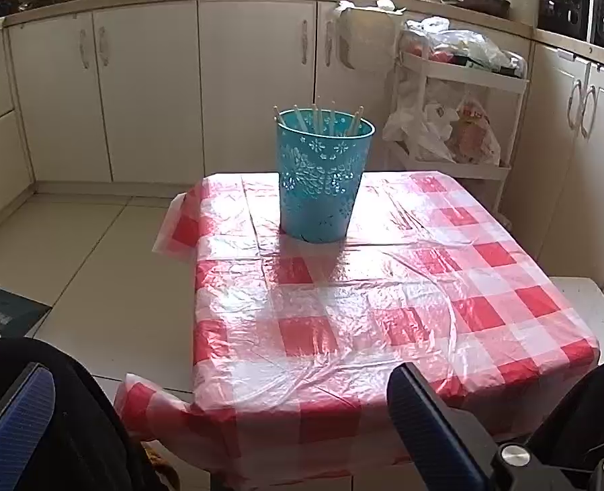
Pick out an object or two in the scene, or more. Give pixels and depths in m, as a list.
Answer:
- red-and-white checked cloth (390, 311): 0.471 m
- turquoise perforated holder (324, 181): 0.521 m

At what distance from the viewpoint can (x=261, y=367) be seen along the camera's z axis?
1.252ft

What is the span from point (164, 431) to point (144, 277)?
86.1 centimetres

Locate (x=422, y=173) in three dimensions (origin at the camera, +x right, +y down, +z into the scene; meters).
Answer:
(0.250, -0.144, 0.815)

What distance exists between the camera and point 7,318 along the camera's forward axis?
35.31 inches

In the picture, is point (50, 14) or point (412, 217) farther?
point (50, 14)

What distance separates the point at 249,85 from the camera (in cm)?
127.4

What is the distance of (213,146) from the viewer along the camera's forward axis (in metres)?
1.398

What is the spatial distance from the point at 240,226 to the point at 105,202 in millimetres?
1109

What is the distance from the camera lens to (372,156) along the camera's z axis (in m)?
1.389

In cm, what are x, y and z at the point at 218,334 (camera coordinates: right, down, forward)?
(-8.4, 9.1, 41.1)

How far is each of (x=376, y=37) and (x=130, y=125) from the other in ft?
2.920

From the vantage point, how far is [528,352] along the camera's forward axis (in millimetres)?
424

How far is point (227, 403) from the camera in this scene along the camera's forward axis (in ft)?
1.113

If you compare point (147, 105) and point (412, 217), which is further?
point (147, 105)

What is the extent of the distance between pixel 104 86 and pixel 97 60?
10.4cm

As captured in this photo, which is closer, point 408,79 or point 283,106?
point 408,79

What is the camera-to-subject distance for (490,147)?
1168mm
